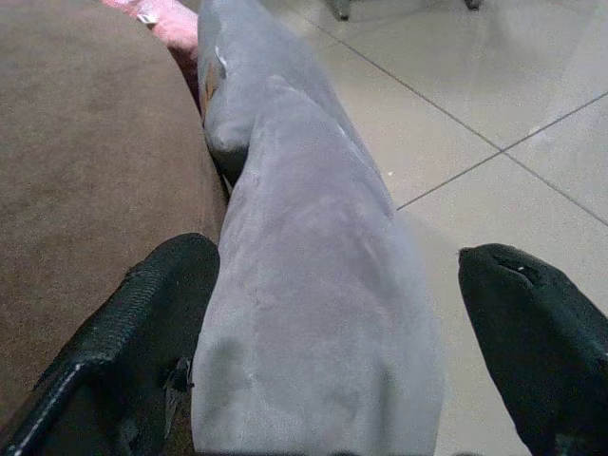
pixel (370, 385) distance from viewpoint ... 5.3 inches.
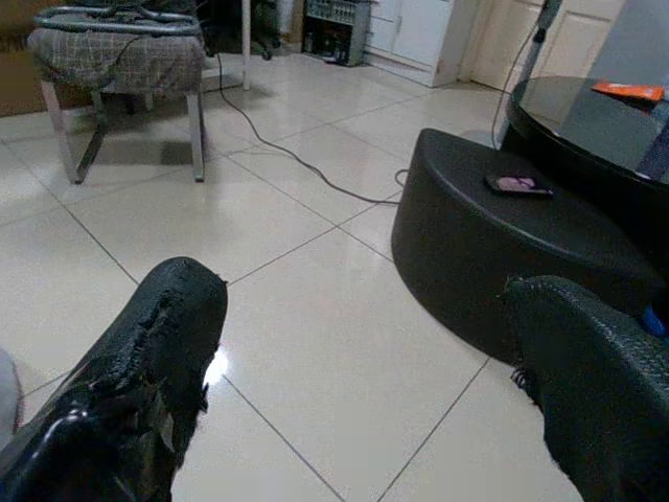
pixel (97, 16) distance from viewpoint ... 48.8 inches.
